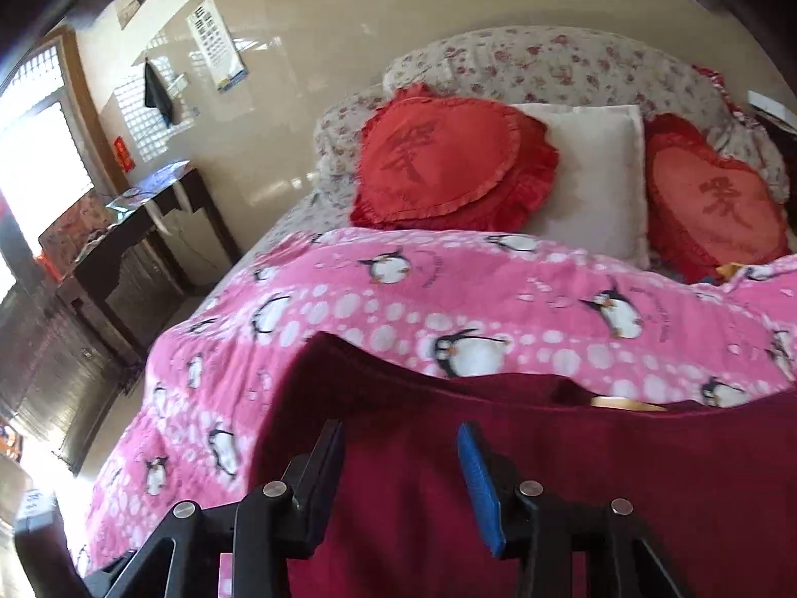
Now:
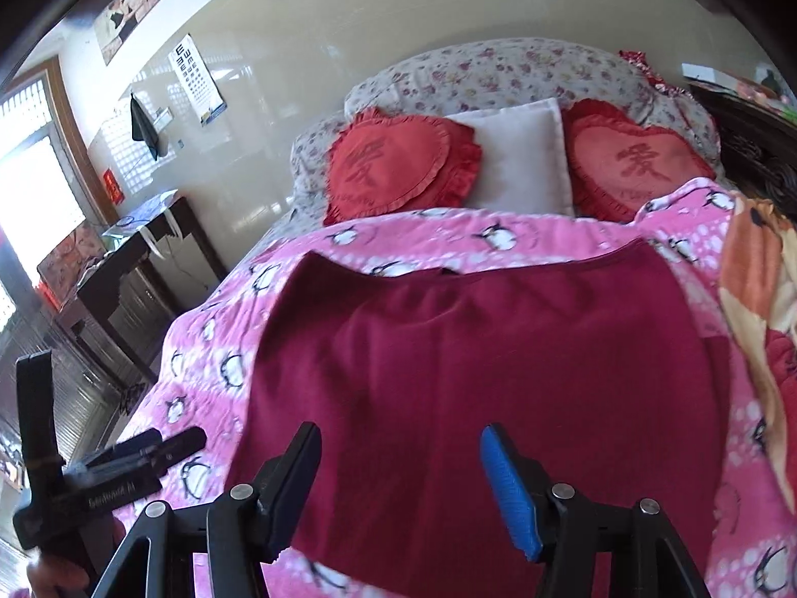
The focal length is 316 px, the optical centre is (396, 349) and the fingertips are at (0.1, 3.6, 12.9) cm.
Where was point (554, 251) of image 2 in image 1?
[687, 353]
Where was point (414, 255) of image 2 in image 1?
[499, 324]
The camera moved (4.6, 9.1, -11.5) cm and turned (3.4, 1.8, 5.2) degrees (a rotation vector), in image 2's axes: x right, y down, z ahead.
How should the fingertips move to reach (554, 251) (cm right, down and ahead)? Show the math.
In image 1: (687, 353)
Lens distortion: too large to triangulate
Depth ≈ 27.4 cm
Right of the camera ≈ 15.7 cm
Down from the camera ≈ -9.8 cm
From the fingertips = (right, down, depth) − fingertips = (15.7, -9.8, 27.4) − (0.1, 3.6, 12.9) = (15.6, -13.4, 14.5) cm
Would the fingertips close on that exact spot? no
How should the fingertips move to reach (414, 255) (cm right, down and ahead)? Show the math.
In image 1: (499, 324)
Lens distortion: small
Without the rotation = (499, 324) rotated by (-3.4, -1.8, -5.2) degrees = (486, 334)
Shift in y = 334 − 255 = 79 px
Pixels from centre = 334 − 349 = -15 px
Depth = (focal length × move down − pixels from centre × move ahead) / shift = (316 × 9.1 − (-15) × (-11.5)) / 79 = (2875.6 − 172.5) / 79 = 2703.1 / 79 = 34.2 cm
Right of the camera ≈ 2.0 cm
Down from the camera ≈ -10.5 cm
From the fingertips = (right, down, depth) − fingertips = (2.0, -10.5, 34.2) − (0.1, 3.6, 12.9) = (1.9, -14.1, 21.3) cm
Would the fingertips close on that exact spot? no
